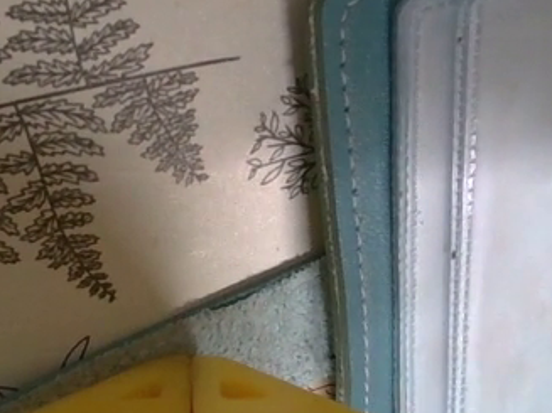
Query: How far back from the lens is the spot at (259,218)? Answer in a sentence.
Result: The depth is 9.3 centimetres.
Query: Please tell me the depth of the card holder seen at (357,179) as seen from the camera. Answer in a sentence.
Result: The camera is 9.1 centimetres from the card holder seen at (357,179).
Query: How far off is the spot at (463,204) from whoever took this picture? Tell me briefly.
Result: Roughly 9.8 centimetres from the viewpoint.
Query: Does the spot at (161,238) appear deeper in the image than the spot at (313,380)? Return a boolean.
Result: false
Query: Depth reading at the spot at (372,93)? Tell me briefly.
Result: Approximately 8.6 centimetres.
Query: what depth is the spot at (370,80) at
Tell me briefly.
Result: Around 8.5 centimetres.
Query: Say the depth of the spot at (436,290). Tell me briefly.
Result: About 10.3 centimetres from the camera.
